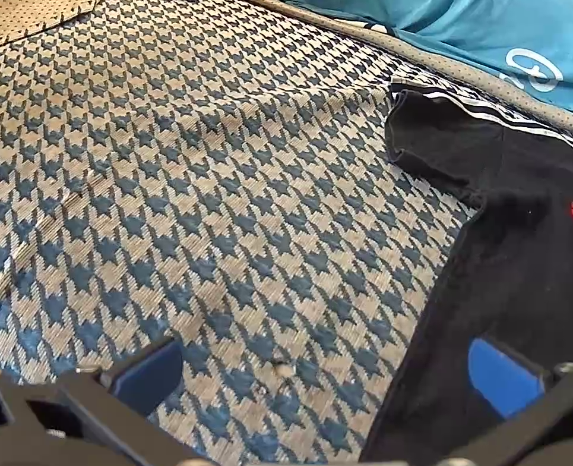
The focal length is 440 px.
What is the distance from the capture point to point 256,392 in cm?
19.2

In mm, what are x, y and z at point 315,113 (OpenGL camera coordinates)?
(22, 97, -354)

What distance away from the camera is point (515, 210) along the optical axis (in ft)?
1.004

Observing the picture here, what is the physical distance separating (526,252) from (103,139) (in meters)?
0.309

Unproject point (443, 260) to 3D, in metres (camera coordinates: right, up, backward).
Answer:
(0.102, -0.018, -0.276)

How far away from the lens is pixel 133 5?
431mm

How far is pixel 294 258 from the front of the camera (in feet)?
0.819

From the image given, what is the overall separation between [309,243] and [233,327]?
7.3 cm

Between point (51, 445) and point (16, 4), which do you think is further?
point (16, 4)

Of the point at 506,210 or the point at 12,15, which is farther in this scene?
the point at 12,15

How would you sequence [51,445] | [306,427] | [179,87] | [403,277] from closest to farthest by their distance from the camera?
1. [51,445]
2. [306,427]
3. [403,277]
4. [179,87]

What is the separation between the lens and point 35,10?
0.374 metres

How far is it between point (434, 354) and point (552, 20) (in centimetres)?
46.3

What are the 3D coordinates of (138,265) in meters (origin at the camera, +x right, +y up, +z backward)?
(-0.078, -0.017, -0.223)

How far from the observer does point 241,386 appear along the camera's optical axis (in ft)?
0.634

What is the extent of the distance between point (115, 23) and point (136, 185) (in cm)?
24.7

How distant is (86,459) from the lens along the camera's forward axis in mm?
62

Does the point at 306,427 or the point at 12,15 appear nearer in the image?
the point at 306,427

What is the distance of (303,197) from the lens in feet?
0.943

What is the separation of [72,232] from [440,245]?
0.756 ft

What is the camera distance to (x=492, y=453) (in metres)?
0.063

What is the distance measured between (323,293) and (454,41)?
0.414 metres

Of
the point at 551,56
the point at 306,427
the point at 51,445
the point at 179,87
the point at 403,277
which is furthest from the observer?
the point at 551,56
